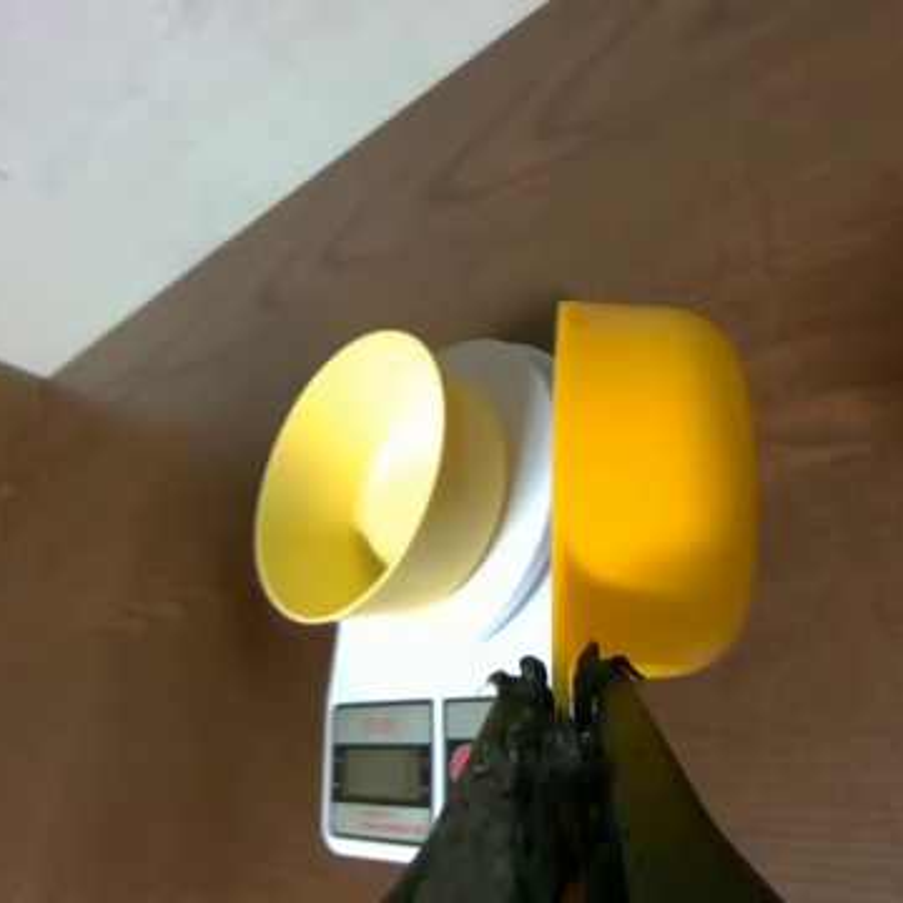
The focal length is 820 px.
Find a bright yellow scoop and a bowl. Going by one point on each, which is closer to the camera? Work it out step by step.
Bright yellow scoop: pixel (653, 573), depth ~ 10.8 cm
Bowl: pixel (385, 467), depth ~ 36.7 cm
Comparison: 10.8 < 36.7
Answer: bright yellow scoop
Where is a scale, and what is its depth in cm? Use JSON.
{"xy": [417, 660], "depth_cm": 34.4}
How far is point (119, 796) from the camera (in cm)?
52.2
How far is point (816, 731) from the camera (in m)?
0.251
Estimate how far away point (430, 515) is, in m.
0.279
